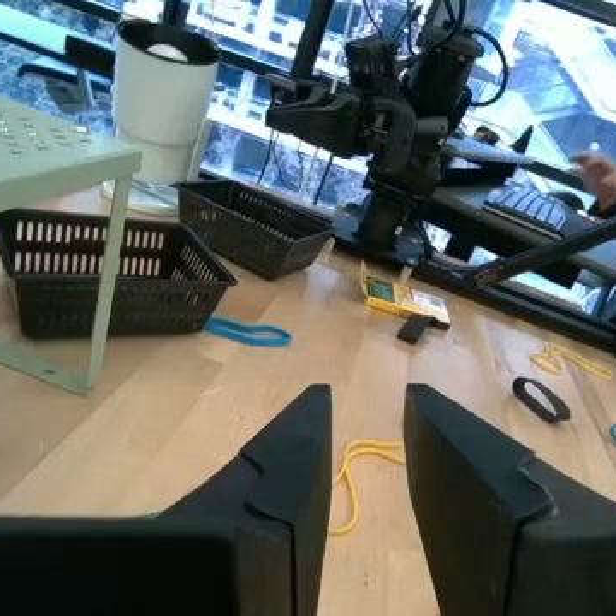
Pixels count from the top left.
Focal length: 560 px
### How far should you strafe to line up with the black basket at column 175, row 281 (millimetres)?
left 110 millimeters

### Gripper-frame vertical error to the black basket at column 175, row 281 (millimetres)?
down 57 millimeters

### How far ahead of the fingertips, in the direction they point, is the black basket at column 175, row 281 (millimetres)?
about 280 millimeters

